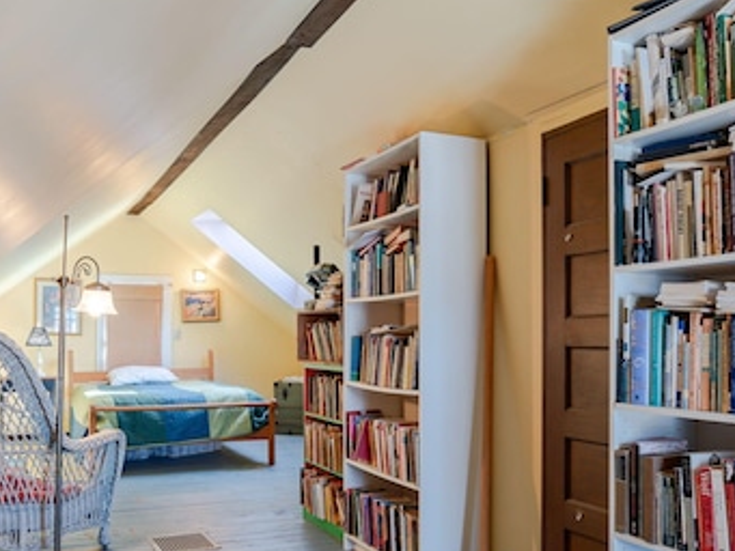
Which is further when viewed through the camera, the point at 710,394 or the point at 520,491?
the point at 520,491

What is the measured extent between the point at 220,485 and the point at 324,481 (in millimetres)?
1485

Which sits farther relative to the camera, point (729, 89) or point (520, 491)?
point (520, 491)

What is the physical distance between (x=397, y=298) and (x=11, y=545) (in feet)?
7.11

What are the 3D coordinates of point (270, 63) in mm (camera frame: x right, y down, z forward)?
(-493, -1056, 3771)

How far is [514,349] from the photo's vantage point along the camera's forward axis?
3177 millimetres

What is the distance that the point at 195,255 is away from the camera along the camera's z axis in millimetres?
8594

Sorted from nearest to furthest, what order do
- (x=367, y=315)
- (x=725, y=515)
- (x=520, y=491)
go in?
(x=725, y=515) < (x=520, y=491) < (x=367, y=315)

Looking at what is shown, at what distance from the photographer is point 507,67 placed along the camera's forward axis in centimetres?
294

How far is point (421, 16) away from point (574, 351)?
4.74ft

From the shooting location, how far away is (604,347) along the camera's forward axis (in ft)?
8.79

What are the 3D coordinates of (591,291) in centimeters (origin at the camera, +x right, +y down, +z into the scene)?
(83, 7, 274)

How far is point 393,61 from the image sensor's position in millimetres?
3304

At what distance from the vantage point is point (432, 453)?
3.14 metres

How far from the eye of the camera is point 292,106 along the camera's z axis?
13.7 ft

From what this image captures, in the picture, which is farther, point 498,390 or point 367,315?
point 367,315

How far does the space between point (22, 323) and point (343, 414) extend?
5.27 meters

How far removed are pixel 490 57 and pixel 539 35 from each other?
0.27 m

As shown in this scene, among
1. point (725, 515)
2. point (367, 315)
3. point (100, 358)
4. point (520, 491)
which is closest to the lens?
point (725, 515)

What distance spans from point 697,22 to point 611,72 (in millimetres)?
242

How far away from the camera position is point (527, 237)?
3125 millimetres

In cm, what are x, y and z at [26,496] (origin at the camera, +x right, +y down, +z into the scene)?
(-163, 106, 333)

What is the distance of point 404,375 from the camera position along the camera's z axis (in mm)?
3376
